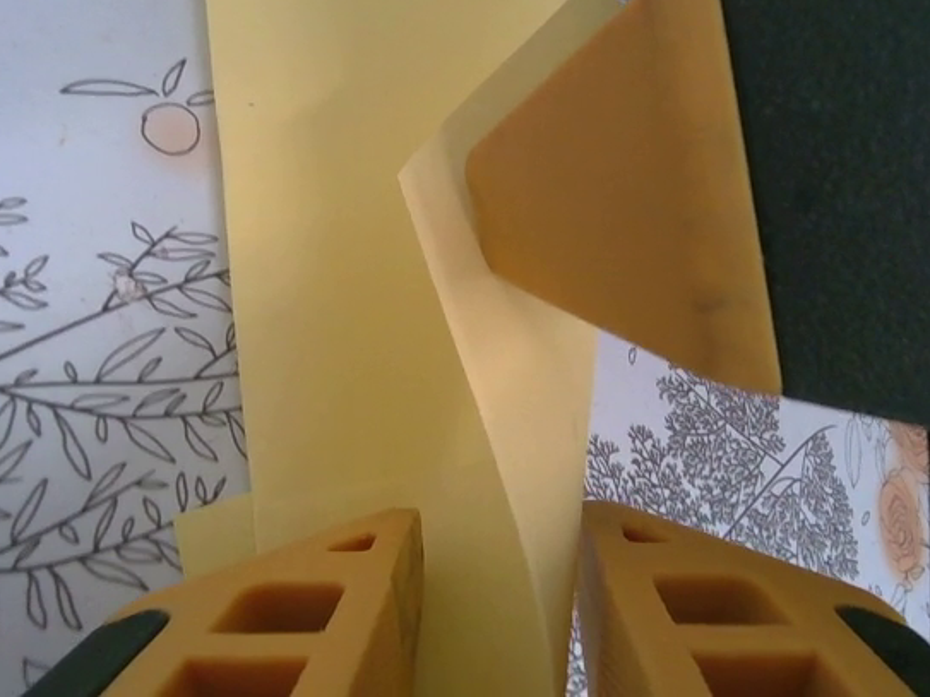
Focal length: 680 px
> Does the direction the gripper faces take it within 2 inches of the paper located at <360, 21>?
No
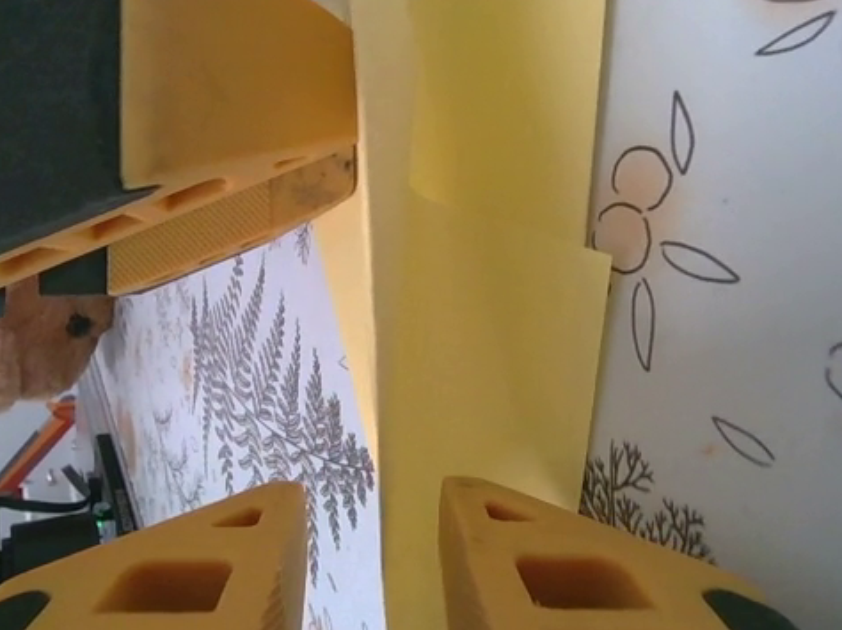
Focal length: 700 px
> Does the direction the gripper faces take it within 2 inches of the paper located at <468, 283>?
Yes
